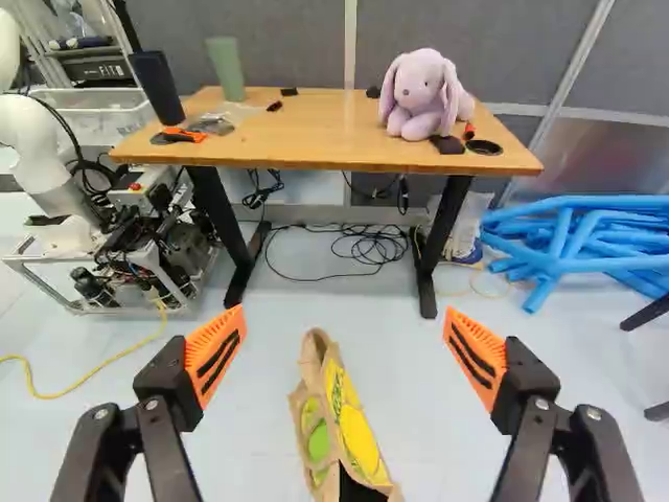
1. More than 200 mm wide: is that true of the green cup seen at (222, 47)?
No
2. From the camera's point of view, which is nearer: the green cup seen at (222, 47) or the bag seen at (345, 465)? Use a full sentence.
From the camera's viewpoint, the closer of the green cup seen at (222, 47) and the bag seen at (345, 465) is the bag.
